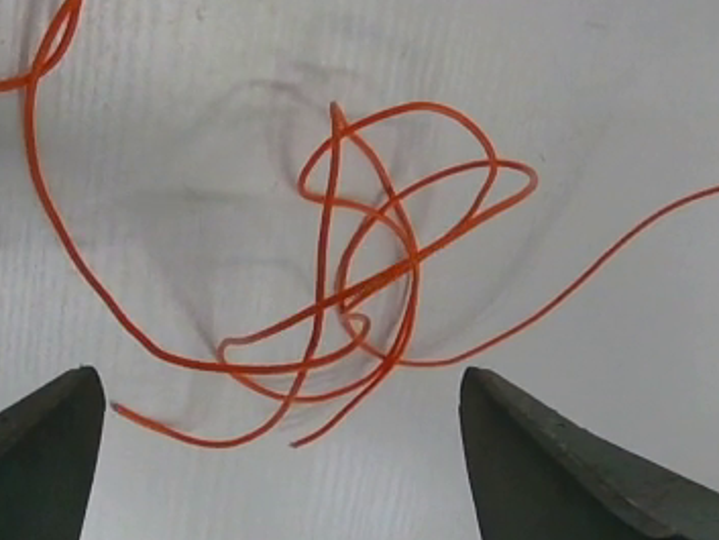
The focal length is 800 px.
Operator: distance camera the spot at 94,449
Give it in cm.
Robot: 14.2
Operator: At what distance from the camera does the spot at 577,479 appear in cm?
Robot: 9.4
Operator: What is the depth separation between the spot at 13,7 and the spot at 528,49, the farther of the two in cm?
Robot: 8.7
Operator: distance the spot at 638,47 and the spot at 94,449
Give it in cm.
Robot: 21.7
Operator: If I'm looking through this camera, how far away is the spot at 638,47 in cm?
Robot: 27.1
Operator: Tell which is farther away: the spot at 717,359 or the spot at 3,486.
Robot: spot at 717,359
